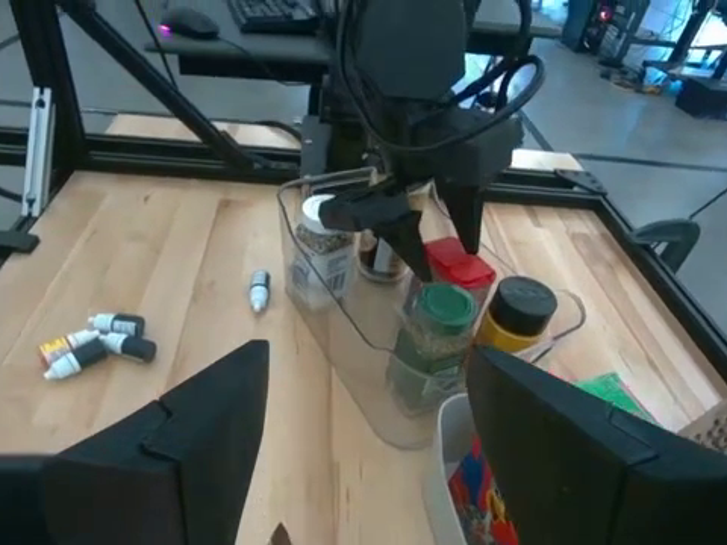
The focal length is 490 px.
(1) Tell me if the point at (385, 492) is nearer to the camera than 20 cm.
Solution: no
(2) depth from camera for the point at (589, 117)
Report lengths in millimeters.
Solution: 3505 mm.
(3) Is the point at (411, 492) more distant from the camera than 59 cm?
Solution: no
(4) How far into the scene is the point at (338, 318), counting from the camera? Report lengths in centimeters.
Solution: Roughly 48.4 cm from the viewpoint.
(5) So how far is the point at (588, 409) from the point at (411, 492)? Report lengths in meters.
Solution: About 0.317 m.
